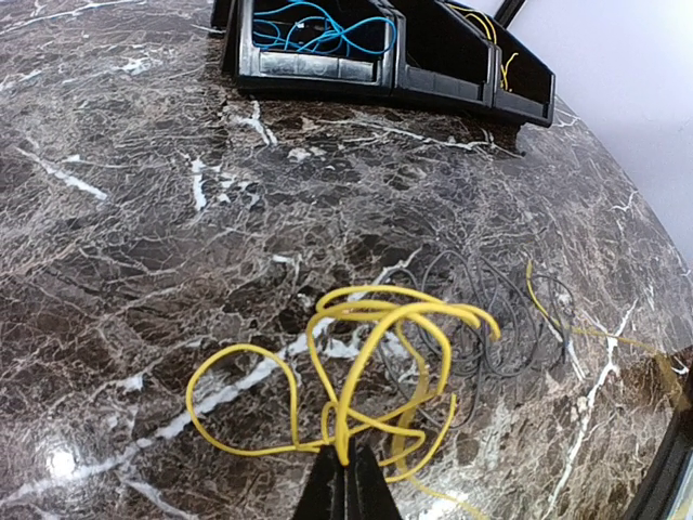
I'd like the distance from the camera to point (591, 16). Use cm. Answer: 52 cm
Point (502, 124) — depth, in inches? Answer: 15 in
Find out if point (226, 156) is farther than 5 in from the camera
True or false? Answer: true
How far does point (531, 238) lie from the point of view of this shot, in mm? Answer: 276 mm
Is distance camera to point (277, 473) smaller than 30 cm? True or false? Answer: true
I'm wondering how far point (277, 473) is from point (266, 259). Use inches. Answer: 4 in
